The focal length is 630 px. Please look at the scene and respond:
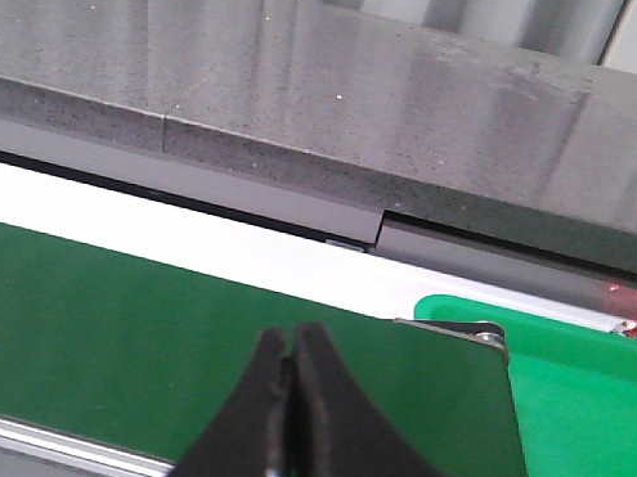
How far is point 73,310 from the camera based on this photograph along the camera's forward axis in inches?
14.98

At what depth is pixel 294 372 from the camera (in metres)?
0.094

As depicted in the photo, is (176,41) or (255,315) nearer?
(255,315)

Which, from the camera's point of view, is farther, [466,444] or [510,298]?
[510,298]

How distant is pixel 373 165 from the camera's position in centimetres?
58.1

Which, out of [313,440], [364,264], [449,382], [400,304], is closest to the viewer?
[313,440]

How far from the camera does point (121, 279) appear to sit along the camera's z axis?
16.23 inches

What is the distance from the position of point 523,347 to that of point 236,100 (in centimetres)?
35.6

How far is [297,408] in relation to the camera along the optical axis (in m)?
0.090

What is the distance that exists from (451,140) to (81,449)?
19.04 inches

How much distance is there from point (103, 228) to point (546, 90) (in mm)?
648

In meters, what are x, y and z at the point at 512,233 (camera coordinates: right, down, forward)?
(0.177, -0.005, 0.591)

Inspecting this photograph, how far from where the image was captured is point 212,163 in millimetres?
589

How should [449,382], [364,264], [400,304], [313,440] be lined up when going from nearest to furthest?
[313,440] < [449,382] < [400,304] < [364,264]

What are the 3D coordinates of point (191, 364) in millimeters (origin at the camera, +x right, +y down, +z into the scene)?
(-73, 72, 366)

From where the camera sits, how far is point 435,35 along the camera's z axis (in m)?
1.054

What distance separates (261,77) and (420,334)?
1.293ft

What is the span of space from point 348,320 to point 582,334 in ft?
0.734

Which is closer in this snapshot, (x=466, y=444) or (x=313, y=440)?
(x=313, y=440)

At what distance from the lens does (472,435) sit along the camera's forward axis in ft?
1.217

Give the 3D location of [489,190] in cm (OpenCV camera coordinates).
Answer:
(15.6, -4.4, 58.5)

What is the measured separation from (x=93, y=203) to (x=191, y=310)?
25.0cm

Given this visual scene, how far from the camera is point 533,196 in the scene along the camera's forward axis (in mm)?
598
